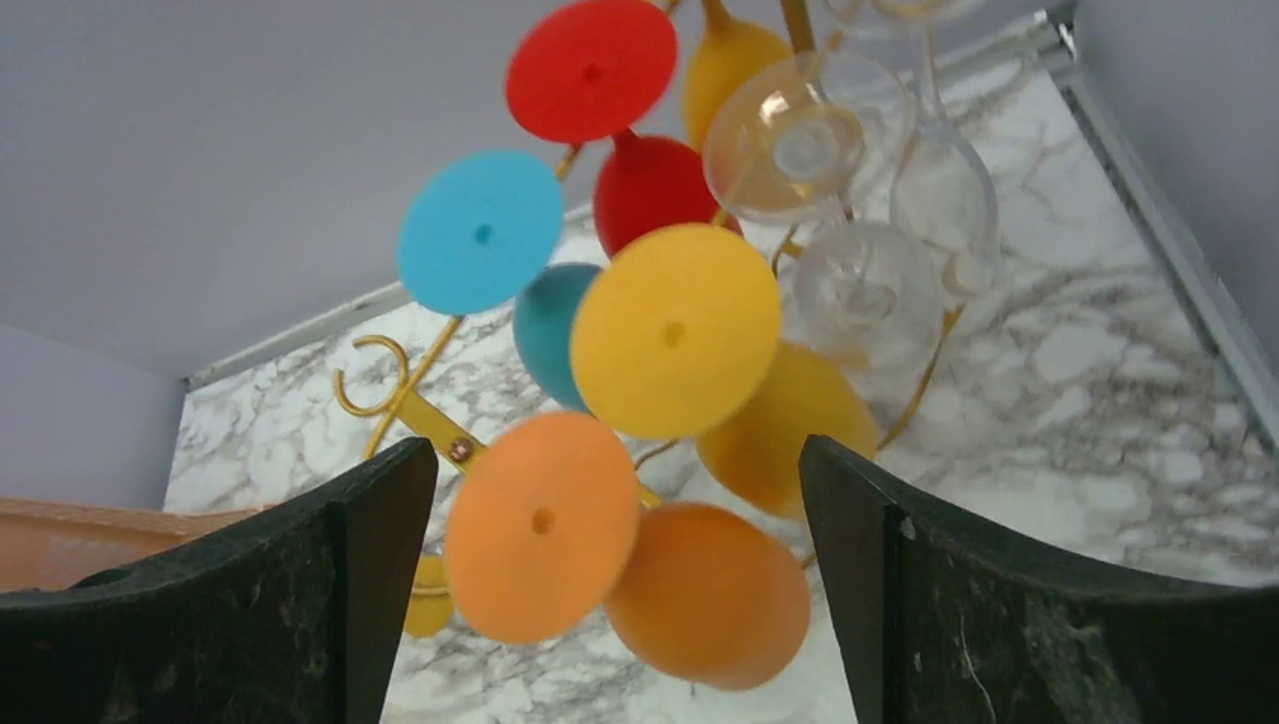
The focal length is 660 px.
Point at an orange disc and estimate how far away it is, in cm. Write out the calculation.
Location: (543, 519)
Endpoints: (475, 628), (608, 428)
Span in the image = sqrt((608 - 475)**2 + (628 - 428)**2) = 240 px
Physical span ~ 7.3 cm
Depth = focal length * physical span / span in the image = 660 * 7.3 / 240 = 20.1 cm
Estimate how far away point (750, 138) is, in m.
0.227
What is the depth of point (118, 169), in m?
0.600
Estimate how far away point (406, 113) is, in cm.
58.7
